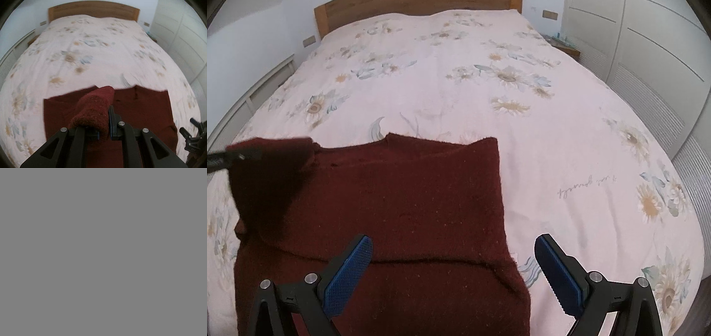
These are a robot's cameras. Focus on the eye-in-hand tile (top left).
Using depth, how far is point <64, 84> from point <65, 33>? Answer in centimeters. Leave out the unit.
61.4
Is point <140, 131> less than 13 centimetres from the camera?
Yes
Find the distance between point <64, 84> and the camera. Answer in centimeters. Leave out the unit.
28.0
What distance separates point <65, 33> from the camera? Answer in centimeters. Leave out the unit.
53.8
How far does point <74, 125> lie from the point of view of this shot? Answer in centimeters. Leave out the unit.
7.2
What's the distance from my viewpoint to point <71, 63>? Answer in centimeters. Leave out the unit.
34.7
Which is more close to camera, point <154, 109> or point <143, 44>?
point <154, 109>
